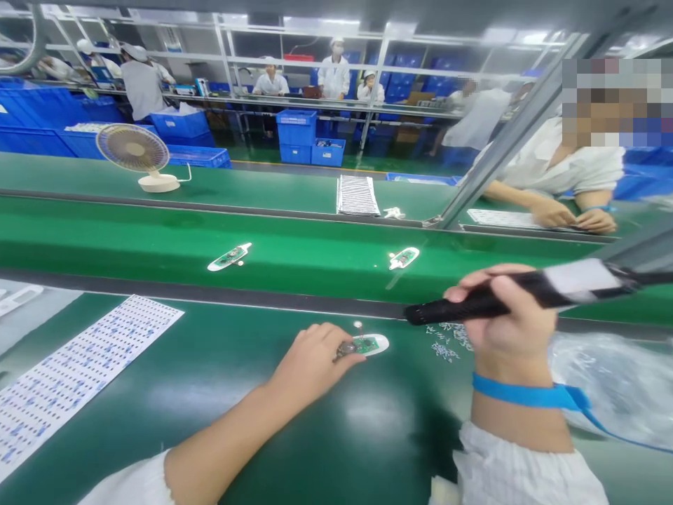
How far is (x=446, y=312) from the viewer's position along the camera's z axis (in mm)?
269

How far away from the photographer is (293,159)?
9.652 feet

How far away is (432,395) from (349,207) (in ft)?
1.948

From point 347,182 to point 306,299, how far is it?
1.975 feet

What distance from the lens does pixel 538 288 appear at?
0.635ft

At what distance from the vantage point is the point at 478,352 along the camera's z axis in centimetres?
24.1

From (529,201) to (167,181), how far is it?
1.179 meters

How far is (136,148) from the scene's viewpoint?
1.836ft

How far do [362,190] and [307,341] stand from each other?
644 mm

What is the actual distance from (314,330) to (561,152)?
110.7 centimetres

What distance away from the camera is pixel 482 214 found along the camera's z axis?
2.395 ft

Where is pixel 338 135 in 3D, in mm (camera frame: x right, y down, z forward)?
(19, -2953, 4081)

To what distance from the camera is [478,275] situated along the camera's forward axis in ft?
0.757

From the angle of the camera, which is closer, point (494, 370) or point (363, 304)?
point (494, 370)

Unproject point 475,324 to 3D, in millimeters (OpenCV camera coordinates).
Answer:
(151, 104, 248)

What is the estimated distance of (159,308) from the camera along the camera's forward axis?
363 mm

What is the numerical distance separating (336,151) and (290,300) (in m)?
3.014

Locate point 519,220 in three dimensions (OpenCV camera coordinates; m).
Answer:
(0.574, -0.137, 0.719)

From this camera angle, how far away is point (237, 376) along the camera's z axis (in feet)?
0.991
